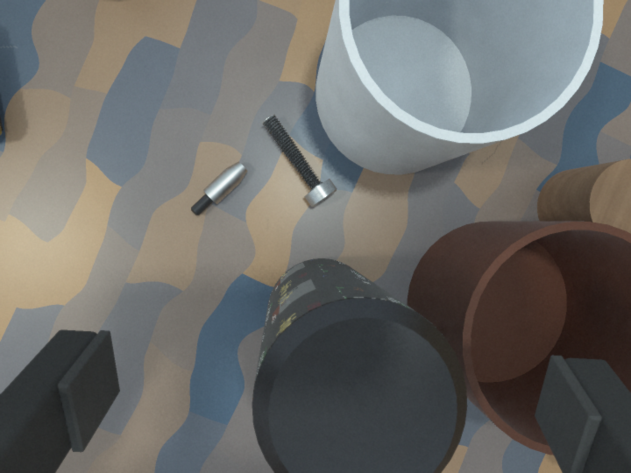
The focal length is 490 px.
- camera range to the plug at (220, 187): 235 mm.
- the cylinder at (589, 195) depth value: 212 mm.
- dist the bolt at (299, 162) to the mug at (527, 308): 139 mm.
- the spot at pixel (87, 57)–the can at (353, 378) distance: 209 mm.
